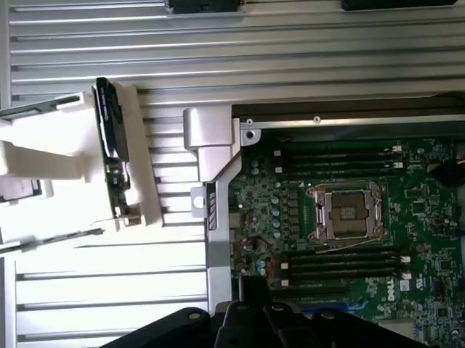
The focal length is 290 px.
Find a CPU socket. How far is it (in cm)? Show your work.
Position in the image: (347, 206)
Endpoints: (316, 213), (380, 210)
Apparent size = sqrt((380 - 316)^2 + (213 - 210)^2) = 64 px
Physical size: about 8.2 cm
Distance = focal length * physical size / apparent size = 290 * 8.2 / 64 = 37.2 cm
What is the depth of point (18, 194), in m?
0.357
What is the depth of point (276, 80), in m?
0.385
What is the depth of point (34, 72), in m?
0.384
